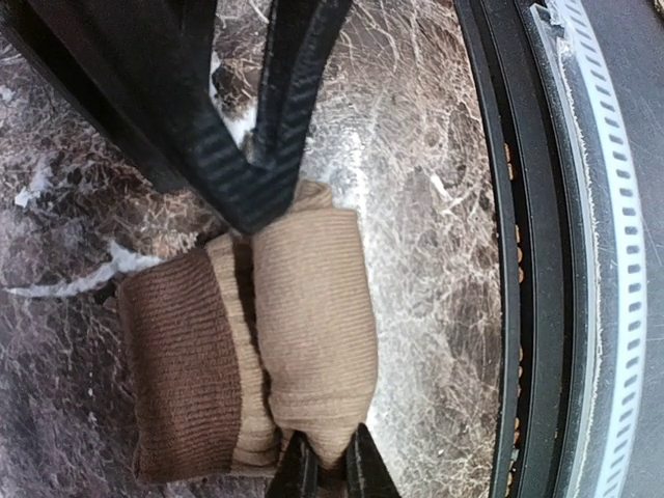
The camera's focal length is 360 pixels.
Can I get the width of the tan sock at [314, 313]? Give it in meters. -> Maybe 0.029 meters.
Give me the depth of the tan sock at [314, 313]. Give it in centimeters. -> 8.1 centimeters, roughly.
